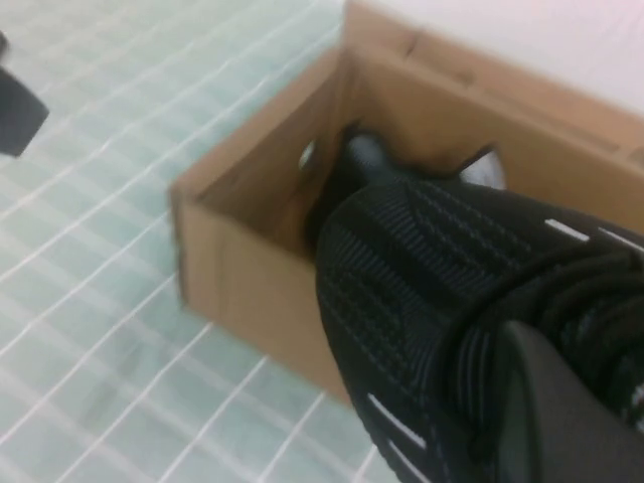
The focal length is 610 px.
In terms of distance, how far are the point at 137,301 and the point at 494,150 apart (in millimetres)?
287

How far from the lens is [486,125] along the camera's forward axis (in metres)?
0.446

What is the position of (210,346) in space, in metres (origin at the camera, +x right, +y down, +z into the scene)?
(-0.079, 0.067, 0.444)

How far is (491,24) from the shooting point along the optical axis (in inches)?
24.88

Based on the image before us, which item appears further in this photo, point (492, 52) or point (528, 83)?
point (492, 52)

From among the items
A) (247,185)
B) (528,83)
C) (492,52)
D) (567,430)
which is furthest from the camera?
(492,52)

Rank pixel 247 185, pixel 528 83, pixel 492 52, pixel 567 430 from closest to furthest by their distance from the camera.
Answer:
pixel 567 430 → pixel 247 185 → pixel 528 83 → pixel 492 52

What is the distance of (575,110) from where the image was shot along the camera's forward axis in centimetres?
54.8

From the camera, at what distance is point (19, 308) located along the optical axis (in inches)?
17.55

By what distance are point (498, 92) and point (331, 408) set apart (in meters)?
0.337

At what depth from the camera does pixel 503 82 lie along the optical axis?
0.568m

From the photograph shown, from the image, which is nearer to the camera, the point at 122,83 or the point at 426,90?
the point at 426,90

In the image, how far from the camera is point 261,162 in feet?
1.386

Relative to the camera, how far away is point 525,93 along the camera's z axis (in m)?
0.562

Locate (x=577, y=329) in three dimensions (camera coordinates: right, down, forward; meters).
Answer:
(0.049, 0.014, 0.116)

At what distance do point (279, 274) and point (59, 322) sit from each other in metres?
0.192

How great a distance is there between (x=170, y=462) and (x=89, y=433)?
56 mm

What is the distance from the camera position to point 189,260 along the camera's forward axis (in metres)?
0.396

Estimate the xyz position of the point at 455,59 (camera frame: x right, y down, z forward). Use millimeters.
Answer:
(128, -183, 577)

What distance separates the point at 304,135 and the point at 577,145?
194 mm

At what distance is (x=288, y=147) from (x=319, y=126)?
1.70 inches

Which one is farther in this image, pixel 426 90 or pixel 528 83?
pixel 528 83

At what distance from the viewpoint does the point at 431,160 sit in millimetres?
481
